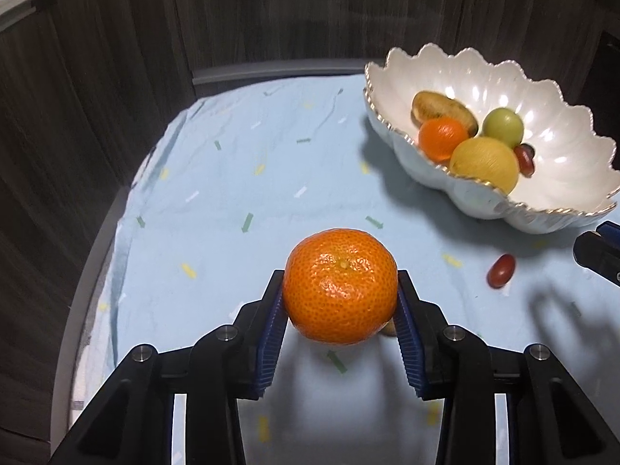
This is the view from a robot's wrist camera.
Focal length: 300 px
(1) If the large orange mandarin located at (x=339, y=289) were pushed to the green fruit located at (x=501, y=124), would it move closer to the viewer or farther from the viewer?
Solution: farther
(2) Which way along the image's horizontal axis does the large orange mandarin need to go to meet the green fruit located at (x=501, y=124)? Reply with left or right.
Solution: right
(3) Is the large orange mandarin too broad to fit between fingers with a 5.1 centimetres opening?
Solution: no
